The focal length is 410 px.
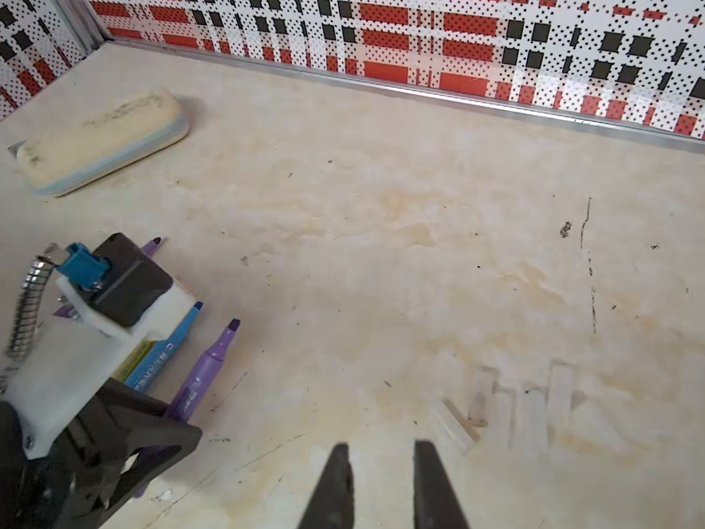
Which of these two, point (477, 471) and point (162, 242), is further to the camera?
point (162, 242)

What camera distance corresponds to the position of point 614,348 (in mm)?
323

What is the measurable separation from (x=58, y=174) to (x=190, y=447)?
33.6 centimetres

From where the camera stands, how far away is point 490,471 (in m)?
0.290

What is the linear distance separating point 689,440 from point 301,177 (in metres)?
0.408

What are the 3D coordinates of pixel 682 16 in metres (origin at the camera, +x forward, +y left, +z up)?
(0.391, -0.345, 0.241)

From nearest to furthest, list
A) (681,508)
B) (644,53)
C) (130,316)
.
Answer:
(130,316) → (681,508) → (644,53)

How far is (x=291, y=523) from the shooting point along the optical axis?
291 mm

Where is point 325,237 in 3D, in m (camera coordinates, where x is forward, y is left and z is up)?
(0.420, 0.025, 0.026)

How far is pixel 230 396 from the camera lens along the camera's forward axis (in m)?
0.344

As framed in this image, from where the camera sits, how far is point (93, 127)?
1.584 ft

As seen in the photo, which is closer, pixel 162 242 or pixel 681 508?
pixel 681 508

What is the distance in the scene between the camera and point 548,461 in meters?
0.288

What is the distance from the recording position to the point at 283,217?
0.440 meters

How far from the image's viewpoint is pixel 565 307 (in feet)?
1.138

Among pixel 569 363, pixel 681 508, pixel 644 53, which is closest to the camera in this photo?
pixel 681 508

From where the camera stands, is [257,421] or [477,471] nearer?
[477,471]

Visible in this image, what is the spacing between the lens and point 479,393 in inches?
12.46

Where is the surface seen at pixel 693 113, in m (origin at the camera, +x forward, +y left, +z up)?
(0.451, -0.405, 0.167)

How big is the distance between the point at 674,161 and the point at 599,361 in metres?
0.255

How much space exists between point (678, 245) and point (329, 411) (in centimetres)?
34.6

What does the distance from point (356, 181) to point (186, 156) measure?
21.5cm

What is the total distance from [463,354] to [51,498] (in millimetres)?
264
